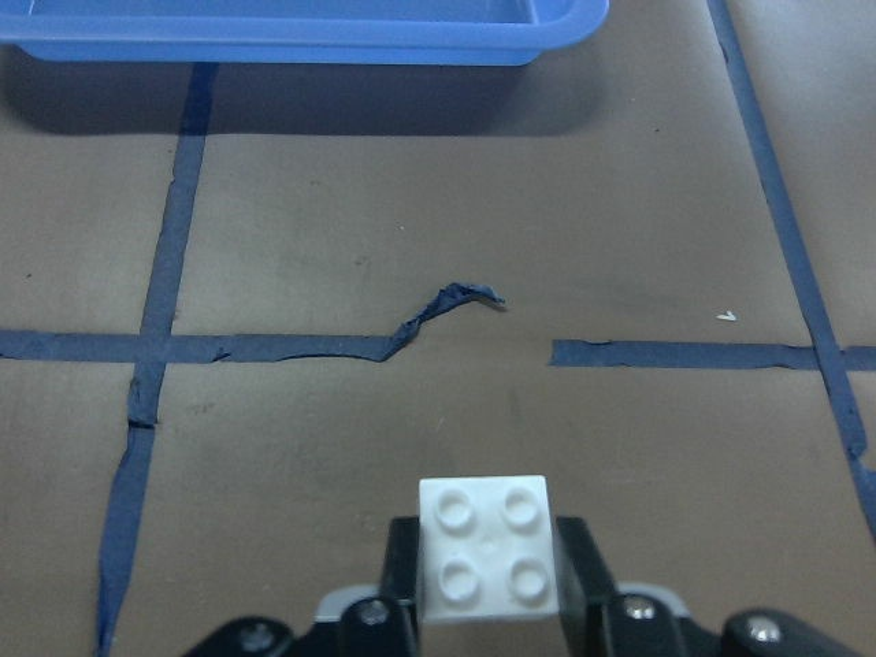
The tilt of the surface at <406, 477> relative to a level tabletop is 0 degrees.
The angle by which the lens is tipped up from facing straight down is 26 degrees.
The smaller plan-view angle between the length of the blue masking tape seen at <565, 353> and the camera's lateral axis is 1 degree.
